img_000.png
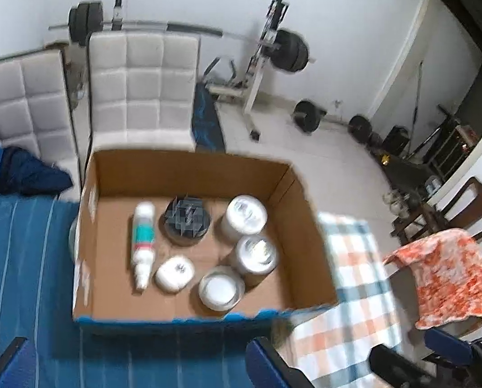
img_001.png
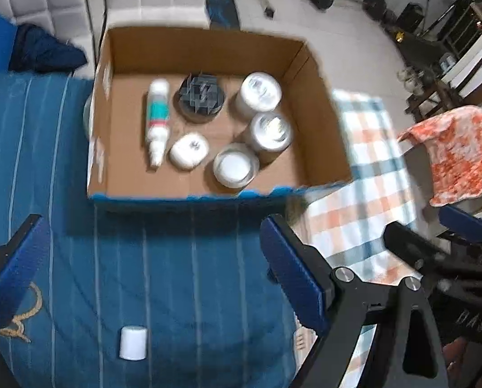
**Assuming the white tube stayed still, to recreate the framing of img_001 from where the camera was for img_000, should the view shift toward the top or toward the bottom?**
Toward the bottom

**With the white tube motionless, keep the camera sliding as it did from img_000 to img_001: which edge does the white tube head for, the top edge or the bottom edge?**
The top edge

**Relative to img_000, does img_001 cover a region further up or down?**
Down

